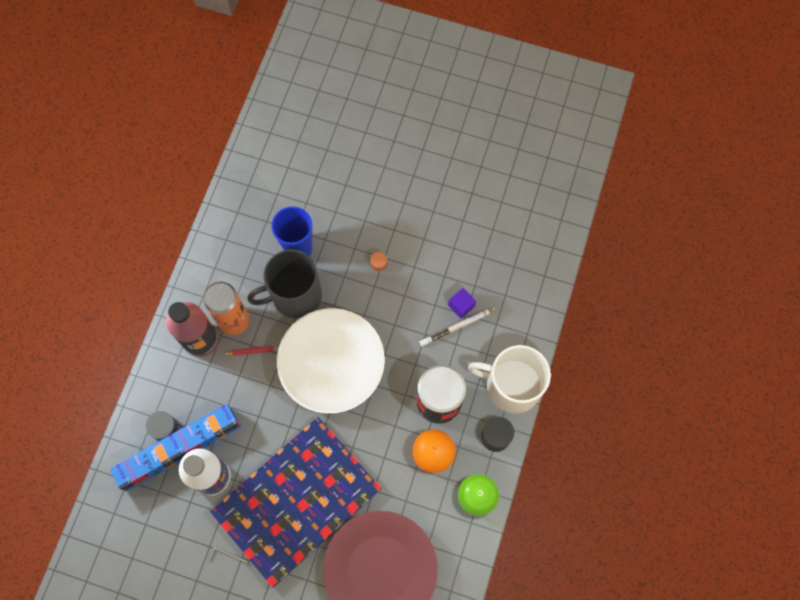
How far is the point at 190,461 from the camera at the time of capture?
1.36 metres

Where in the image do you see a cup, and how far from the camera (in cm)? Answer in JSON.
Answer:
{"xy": [293, 229], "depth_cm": 158.6}

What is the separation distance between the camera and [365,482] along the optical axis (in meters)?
1.48

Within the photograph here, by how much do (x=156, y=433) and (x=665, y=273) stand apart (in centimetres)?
130.3

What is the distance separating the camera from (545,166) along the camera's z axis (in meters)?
1.66

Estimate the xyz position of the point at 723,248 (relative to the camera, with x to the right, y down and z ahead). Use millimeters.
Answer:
(785, -125, 2258)

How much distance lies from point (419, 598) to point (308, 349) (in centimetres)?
43.7

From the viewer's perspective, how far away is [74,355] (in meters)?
2.18

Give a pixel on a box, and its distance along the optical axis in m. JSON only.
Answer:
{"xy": [175, 448], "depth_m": 1.468}

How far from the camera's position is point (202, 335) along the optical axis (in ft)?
4.81

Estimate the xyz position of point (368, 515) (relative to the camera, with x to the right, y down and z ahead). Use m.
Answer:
(-0.049, 0.338, 1.458)

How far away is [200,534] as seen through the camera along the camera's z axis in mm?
1469

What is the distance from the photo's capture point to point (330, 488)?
4.846 feet

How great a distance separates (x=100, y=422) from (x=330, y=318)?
2.791ft

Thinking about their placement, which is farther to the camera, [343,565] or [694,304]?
[694,304]

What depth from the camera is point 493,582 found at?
2027 millimetres

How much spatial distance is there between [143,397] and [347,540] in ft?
1.35

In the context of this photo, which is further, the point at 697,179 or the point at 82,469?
the point at 697,179

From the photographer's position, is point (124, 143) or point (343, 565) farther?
point (124, 143)
